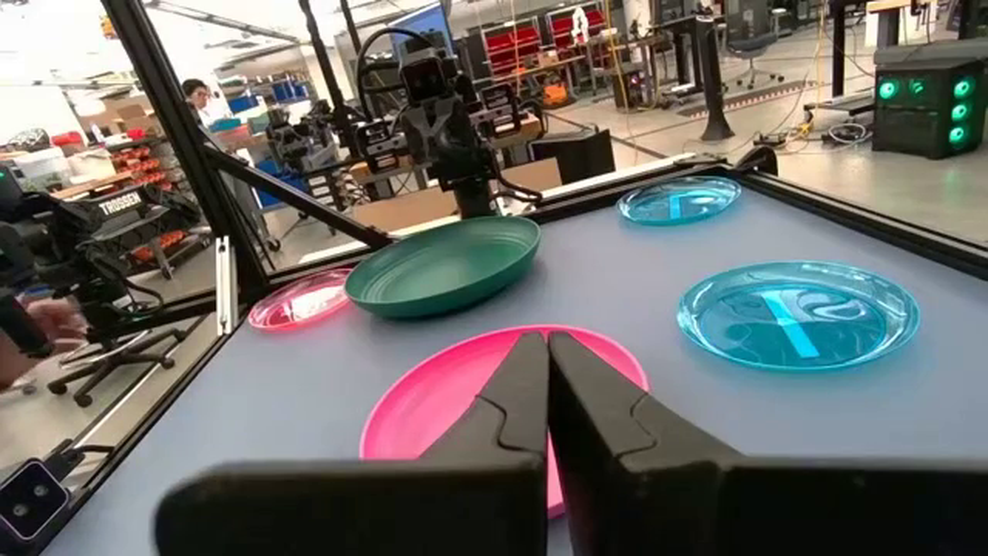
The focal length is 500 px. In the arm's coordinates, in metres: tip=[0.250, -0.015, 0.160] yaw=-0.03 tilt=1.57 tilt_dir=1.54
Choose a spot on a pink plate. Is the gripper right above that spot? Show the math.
Pink plate: pixel (426, 400)
Spot straight below the gripper: below the picture
Offset right in the picture ≈ -0.105 m
Offset up in the picture ≈ 0.246 m
Picture right, in the arm's axes = (cos(yaw), sin(yaw)) = (cos(-0.03), sin(-0.03)) = (1.000, -0.030)
Picture up, in the arm's axes = (-sin(yaw), cos(yaw)) = (0.030, 1.000)
Move = offset right × picture right + offset up × picture up = -0.105 × (1.000, -0.030) + 0.246 × (0.030, 1.000) = (-0.098, 0.249) m
Target = tip + move = (0.250, -0.015) + (-0.098, 0.249) = (0.152, 0.234) m
Distance to move = √((-0.098)² + 0.249²) = 0.268 m
Lined up (within 0.02 m)? 0.268 ≥ 0.02, so no
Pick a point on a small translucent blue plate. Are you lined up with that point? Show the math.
Small translucent blue plate: pixel (797, 315)
Spot straight below the gripper: below the picture
Offset right in the picture ≈ 0.193 m
Offset up in the picture ≈ 0.256 m
Picture right, in the arm's axes = (cos(yaw), sin(yaw)) = (cos(-0.03), sin(-0.03)) = (1.000, -0.030)
Picture up, in the arm's axes = (-sin(yaw), cos(yaw)) = (0.030, 1.000)
Move = offset right × picture right + offset up × picture up = 0.193 × (1.000, -0.030) + 0.256 × (0.030, 1.000) = (0.201, 0.250) m
Target = tip + move = (0.250, -0.015) + (0.201, 0.250) = (0.451, 0.235) m
Distance to move = √(0.201² + 0.250²) = 0.321 m
Lined up (within 0.02 m)? 0.321 ≥ 0.02, so no
